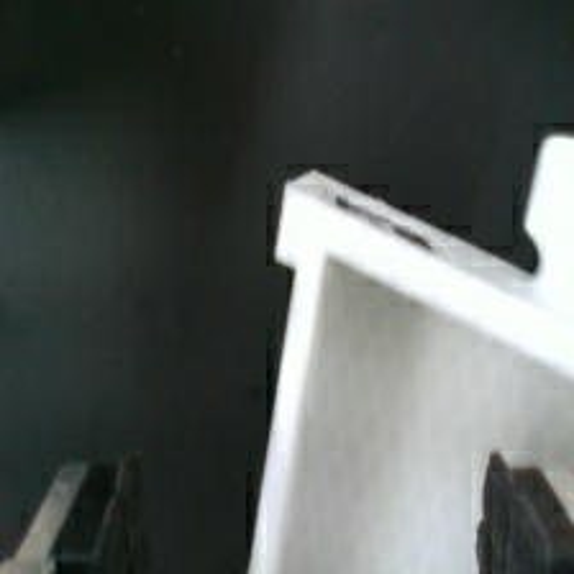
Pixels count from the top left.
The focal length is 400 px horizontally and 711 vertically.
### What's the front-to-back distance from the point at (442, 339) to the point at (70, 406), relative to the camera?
~0.9 inches.

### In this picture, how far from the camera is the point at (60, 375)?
~5.1 inches.

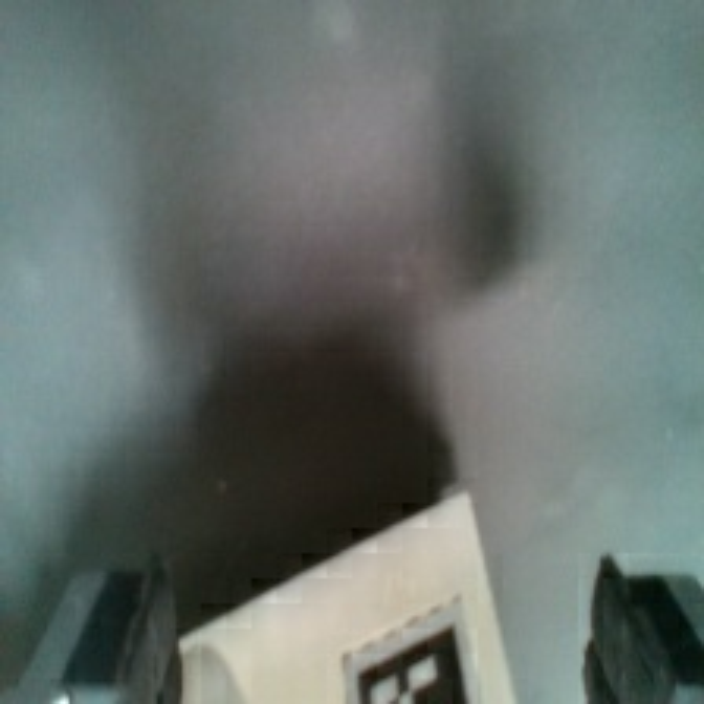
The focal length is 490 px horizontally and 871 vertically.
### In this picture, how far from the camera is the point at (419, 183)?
~3.3 inches.

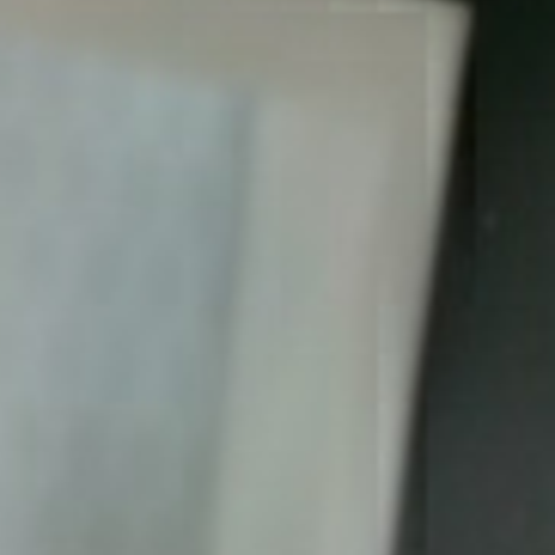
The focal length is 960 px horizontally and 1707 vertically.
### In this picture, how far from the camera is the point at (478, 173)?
~4.7 inches.

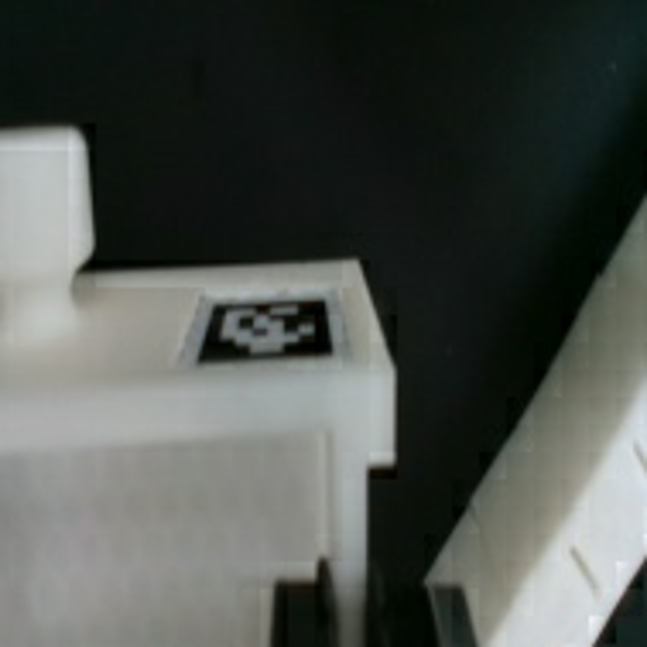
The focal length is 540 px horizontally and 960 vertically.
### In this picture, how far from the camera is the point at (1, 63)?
~5.1 inches.

